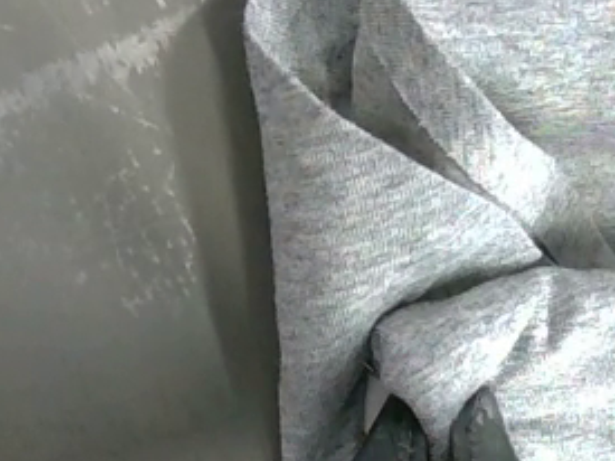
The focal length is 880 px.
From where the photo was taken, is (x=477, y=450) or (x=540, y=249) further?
(x=540, y=249)

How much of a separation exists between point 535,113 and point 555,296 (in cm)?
3.0

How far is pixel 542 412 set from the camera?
0.457ft

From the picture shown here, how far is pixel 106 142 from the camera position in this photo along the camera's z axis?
119mm

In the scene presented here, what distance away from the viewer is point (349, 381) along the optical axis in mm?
134

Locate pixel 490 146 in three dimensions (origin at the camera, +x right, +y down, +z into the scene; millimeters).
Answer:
(27, -12, 128)

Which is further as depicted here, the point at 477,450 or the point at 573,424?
the point at 573,424

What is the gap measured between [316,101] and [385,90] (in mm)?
12

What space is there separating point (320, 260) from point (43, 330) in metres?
0.04

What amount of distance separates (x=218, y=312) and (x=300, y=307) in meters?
0.01

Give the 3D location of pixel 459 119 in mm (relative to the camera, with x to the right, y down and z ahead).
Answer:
(22, -16, 125)

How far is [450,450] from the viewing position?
4.44 inches

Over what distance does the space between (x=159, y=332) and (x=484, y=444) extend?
4.8 cm

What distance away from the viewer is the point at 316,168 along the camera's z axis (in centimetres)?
12.5

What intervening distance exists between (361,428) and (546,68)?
0.215 ft

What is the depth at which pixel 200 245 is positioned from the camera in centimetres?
12.8

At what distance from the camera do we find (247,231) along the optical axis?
13.2 cm

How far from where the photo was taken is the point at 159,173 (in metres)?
0.12

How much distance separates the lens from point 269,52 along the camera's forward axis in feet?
0.40

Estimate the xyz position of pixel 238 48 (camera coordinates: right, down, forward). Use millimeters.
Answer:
(-9, -25, 127)
